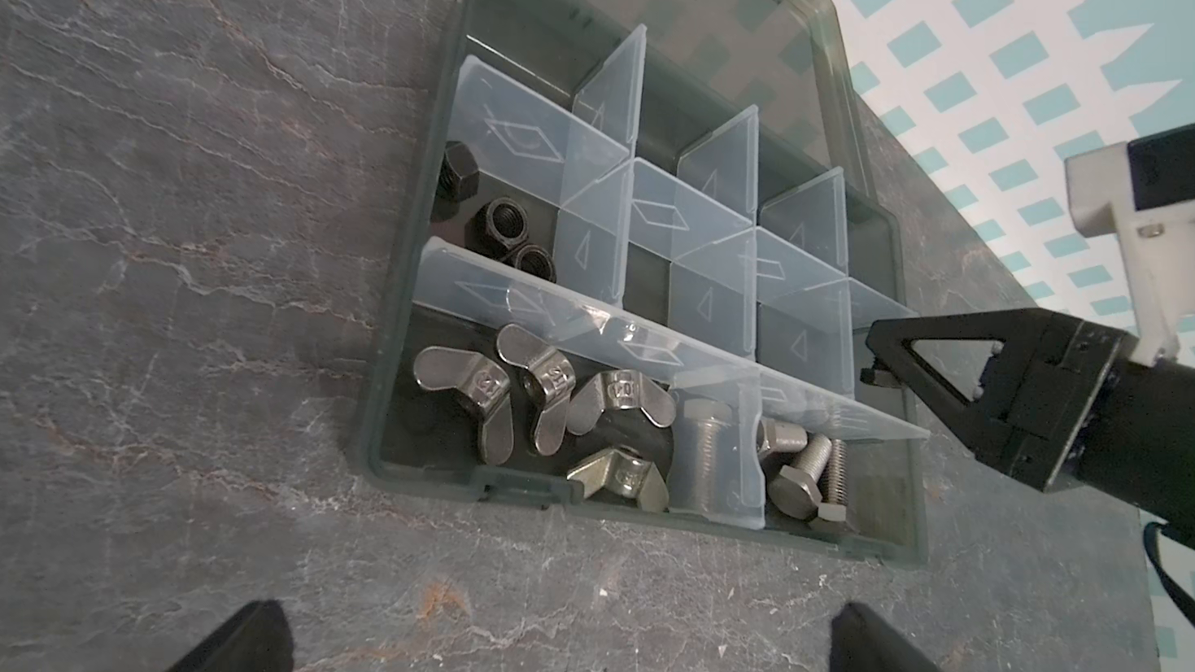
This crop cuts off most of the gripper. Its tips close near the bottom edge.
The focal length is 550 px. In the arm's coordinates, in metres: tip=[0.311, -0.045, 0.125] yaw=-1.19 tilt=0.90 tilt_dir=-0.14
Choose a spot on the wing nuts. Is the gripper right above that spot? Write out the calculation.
Wing nuts: at (551, 378)
Spot straight below the gripper: (365, 567)
Error right in the picture ≈ 0.064 m
Error up in the picture ≈ 0.065 m
Picture right, in the arm's axes = (cos(yaw), sin(yaw)) = (cos(-1.19), sin(-1.19)) = (0.372, -0.928)
Picture up, in the arm's axes = (-sin(yaw), cos(yaw)) = (0.928, 0.372)
Move = error right * picture right + error up * picture up = 0.064 * (0.372, -0.928) + 0.065 * (0.928, 0.372) = (0.084, -0.035) m
Goal = tip + move = (0.311, -0.045) + (0.084, -0.035) = (0.395, -0.080) m
Length of the move = sqrt(0.084^2 + (-0.035)^2) = 0.091 m
Lined up (within 0.02 m)? 0.091 >= 0.02, so no
